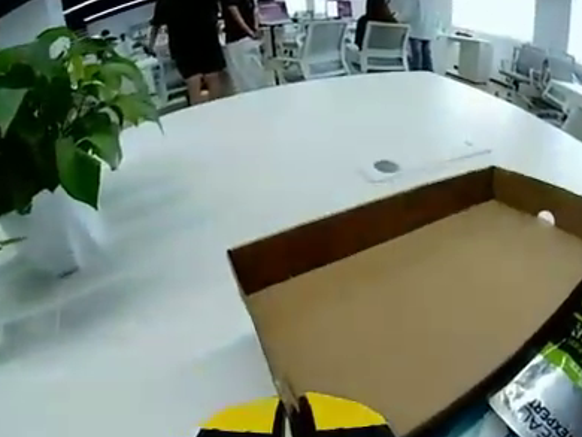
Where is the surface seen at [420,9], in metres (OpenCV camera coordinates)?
(1.406, -2.401, 2.765)

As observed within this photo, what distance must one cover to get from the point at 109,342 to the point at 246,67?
261.0cm

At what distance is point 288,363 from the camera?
0.17 meters

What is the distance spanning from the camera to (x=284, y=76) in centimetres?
272.8

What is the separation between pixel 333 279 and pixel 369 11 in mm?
3205

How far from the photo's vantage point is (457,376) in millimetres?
131

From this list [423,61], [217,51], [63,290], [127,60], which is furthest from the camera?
[423,61]

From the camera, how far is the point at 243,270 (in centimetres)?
22.6

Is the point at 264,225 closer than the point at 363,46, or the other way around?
the point at 264,225

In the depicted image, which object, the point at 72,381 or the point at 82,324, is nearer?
the point at 72,381

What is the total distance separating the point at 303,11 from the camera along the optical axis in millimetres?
3524

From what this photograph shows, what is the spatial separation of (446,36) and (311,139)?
14.142 feet

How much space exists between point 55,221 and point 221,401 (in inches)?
11.10

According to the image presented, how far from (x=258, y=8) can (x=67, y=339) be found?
3472mm

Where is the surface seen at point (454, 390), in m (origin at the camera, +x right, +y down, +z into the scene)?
(0.081, 0.082, 0.123)

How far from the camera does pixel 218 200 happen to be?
1.434 feet

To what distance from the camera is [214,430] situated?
0.08 m

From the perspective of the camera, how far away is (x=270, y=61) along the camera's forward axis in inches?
106.75

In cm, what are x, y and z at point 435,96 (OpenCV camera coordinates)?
(40.4, -36.0, 78.9)

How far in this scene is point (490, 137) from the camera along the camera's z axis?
0.56 metres

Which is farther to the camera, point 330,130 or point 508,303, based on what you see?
point 330,130

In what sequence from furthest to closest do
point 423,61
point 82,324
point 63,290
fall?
point 423,61, point 63,290, point 82,324

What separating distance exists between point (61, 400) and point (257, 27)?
9.163ft
